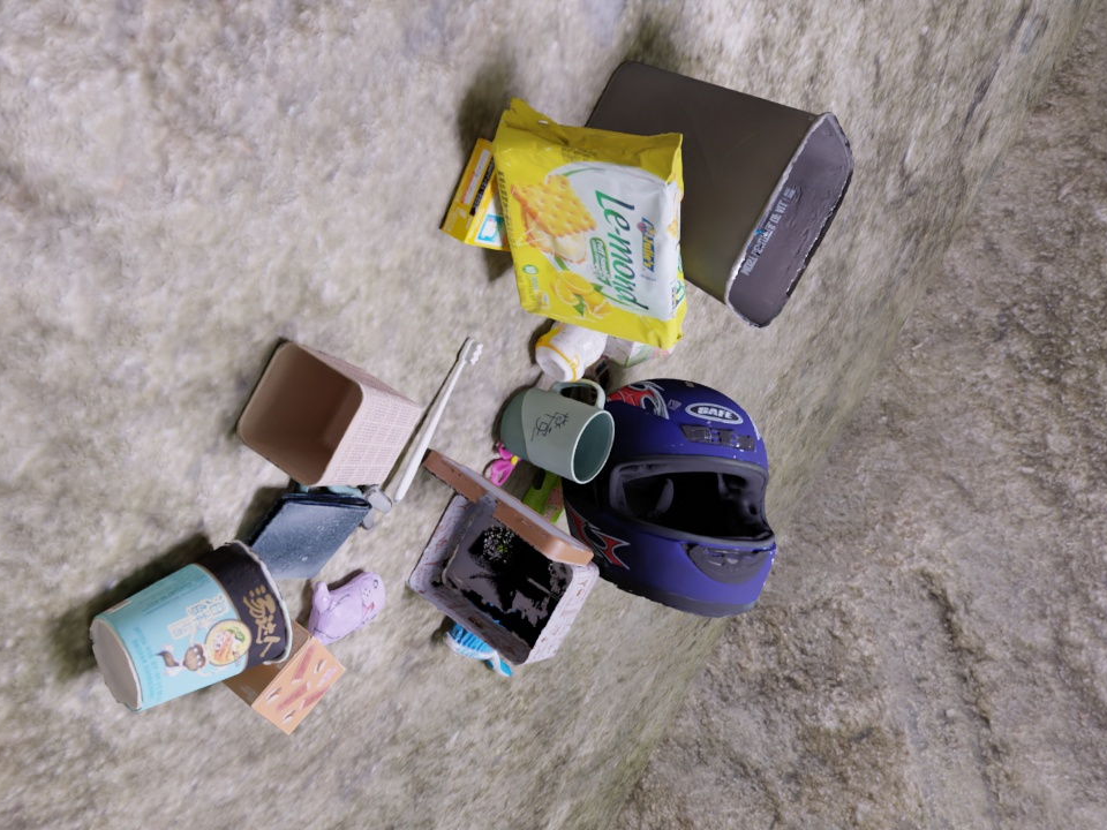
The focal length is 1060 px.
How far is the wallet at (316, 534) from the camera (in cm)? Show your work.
Edges: (348, 494), (274, 578)
Real size across the view ≈ 9.9 cm
Size in the image = √((348 − 274)² + (578 − 494)²) = 112 px
Distance from the camera = focal length × real size / size in the image = 1060 × 9.9 / 112 = 93.7 cm
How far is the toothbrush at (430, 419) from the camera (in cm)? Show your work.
Edges: (477, 339), (391, 501)
Real size across the view ≈ 18.1 cm
Size in the image = √((477 − 391)² + (501 − 339)²) = 183 px
Distance from the camera = focal length × real size / size in the image = 1060 × 18.1 / 183 = 104.8 cm
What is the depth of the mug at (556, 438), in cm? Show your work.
Edges: (497, 430), (615, 430)
Real size across the view ≈ 13.1 cm
Size in the image = 615 − 497 = 118 px
Distance from the camera = focal length × real size / size in the image = 1060 × 13.1 / 118 = 117.7 cm
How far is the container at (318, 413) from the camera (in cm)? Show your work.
Edges: (254, 387), (395, 465)
Real size across the view ≈ 12.9 cm
Size in the image = √((395 − 254)² + (465 − 387)²) = 161 px
Distance from the camera = focal length × real size / size in the image = 1060 × 12.9 / 161 = 84.9 cm
